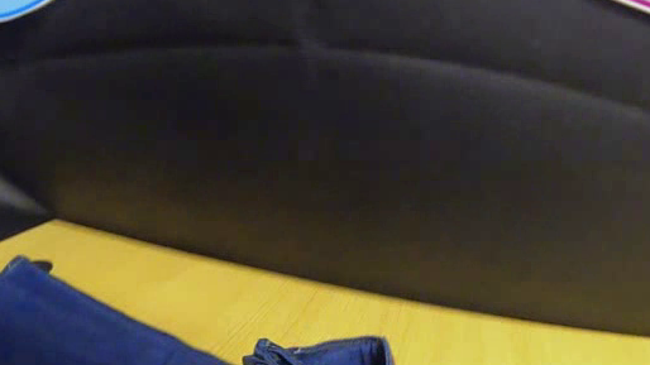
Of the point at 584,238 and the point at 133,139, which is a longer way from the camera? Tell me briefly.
It would be the point at 133,139.
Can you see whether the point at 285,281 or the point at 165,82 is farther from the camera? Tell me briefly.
The more distant is the point at 285,281.
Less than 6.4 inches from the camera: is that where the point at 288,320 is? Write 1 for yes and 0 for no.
0
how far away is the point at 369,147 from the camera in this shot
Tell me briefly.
12 inches or so.
